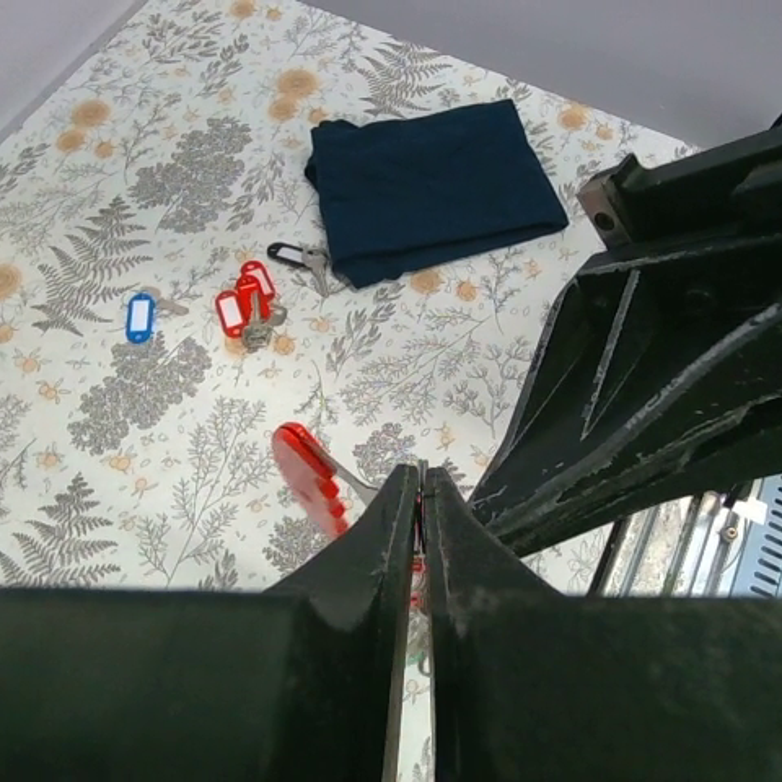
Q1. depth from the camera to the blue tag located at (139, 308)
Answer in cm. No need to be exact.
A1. It's about 57 centimeters away.

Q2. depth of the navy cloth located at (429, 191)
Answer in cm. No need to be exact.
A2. It's about 61 centimeters away.

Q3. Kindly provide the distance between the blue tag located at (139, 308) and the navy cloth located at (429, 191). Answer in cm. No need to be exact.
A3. Close to 29 centimeters.

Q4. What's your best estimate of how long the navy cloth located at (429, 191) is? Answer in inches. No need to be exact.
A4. About 9 inches, I think.

